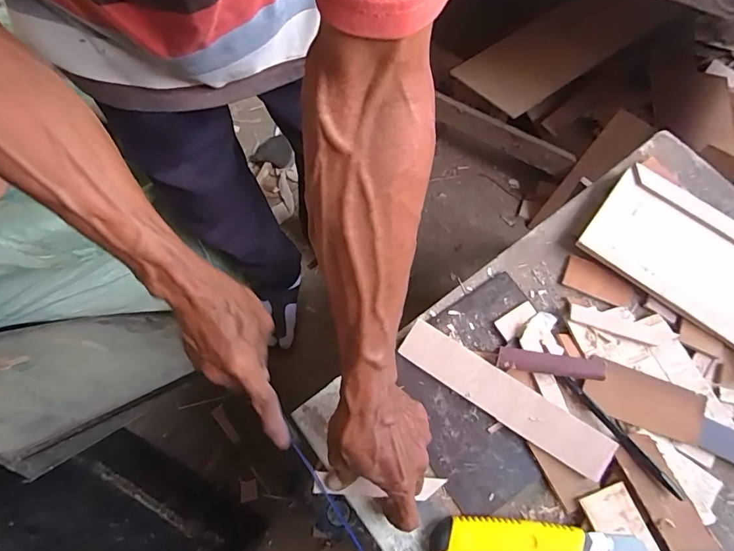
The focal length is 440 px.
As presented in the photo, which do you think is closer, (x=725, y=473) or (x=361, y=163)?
(x=361, y=163)

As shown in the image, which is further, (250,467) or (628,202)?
(250,467)

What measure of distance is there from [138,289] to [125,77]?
0.50m

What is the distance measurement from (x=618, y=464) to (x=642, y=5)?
1082 mm

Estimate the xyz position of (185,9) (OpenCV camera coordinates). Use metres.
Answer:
(-0.151, -0.220, 0.365)

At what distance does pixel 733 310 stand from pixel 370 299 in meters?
0.41

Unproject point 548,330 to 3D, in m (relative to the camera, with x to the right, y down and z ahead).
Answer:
(0.187, 0.057, 0.460)

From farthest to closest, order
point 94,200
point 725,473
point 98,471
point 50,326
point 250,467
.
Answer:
point 250,467
point 50,326
point 98,471
point 725,473
point 94,200

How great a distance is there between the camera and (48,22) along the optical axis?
1.413 feet

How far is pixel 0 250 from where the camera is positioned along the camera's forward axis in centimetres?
57.5

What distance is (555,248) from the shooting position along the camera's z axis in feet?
1.68

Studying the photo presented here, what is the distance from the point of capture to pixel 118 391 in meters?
0.66

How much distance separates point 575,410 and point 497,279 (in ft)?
0.50

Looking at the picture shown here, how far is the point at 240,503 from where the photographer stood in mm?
903

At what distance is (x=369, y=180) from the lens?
10.09 inches

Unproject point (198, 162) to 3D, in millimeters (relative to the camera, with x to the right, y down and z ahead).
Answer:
(-238, -159, 616)

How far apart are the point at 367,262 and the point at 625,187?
38.4cm

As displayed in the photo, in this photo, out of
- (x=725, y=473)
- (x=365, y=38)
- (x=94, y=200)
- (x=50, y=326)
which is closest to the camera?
(x=365, y=38)

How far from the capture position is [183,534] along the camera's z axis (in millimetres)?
629

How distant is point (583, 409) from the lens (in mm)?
428

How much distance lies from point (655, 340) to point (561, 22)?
3.456 feet

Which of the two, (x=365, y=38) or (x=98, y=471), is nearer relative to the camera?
(x=365, y=38)

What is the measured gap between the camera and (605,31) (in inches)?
43.84
